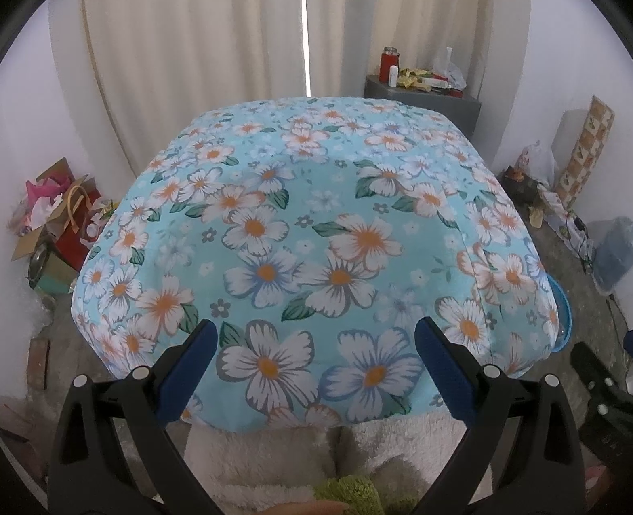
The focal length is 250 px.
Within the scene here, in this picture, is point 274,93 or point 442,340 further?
point 274,93

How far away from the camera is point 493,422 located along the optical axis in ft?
0.138

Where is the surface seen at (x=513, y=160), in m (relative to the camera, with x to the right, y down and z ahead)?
(1.251, -0.607, 1.136)

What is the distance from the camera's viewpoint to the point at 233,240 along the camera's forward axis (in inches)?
9.33

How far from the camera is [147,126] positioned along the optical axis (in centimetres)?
100.8

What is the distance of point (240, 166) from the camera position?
1.056 feet

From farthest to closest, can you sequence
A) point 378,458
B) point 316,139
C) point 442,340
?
point 316,139, point 378,458, point 442,340

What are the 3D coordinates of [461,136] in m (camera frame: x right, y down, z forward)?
(0.307, -0.255, 0.420)

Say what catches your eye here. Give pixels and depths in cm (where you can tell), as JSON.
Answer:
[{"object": "light blue floral cloth", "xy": [315, 221], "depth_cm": 25.0}, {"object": "white fluffy garment", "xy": [274, 460], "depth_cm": 15.8}, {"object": "bin", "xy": [562, 314]}]

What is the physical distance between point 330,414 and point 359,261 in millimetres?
129

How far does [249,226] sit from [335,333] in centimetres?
13.8

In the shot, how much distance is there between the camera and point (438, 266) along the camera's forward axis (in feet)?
0.701

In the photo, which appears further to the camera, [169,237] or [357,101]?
[357,101]

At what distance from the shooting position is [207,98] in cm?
100.1

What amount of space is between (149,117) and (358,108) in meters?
1.205

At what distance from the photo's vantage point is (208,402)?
14.8 centimetres

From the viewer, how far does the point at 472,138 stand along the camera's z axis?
4.076ft

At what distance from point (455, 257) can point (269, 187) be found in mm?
222
